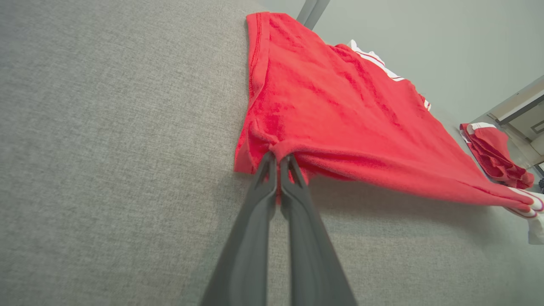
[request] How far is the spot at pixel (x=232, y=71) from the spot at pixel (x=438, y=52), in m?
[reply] approximately 0.883 m
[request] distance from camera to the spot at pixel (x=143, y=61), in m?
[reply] approximately 0.159 m
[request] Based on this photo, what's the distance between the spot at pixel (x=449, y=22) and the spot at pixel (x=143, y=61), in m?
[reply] approximately 0.904 m
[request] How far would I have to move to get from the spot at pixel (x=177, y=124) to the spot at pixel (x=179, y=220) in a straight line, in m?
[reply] approximately 0.065 m
